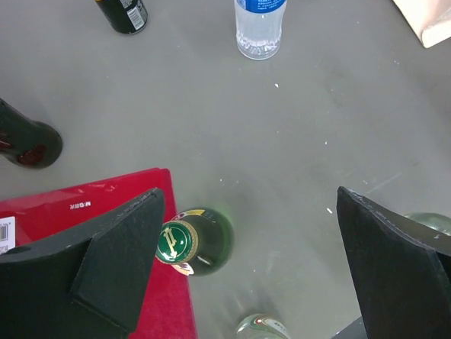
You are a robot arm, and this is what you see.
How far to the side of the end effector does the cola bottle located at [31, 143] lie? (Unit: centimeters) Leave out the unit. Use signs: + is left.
26
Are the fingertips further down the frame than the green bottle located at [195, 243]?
no
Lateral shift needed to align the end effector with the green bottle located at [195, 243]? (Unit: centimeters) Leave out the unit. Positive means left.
3
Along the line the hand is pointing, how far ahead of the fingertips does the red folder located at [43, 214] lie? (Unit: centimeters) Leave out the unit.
10
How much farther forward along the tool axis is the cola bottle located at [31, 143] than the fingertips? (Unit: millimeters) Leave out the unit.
151
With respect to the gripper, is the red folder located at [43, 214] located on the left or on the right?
left
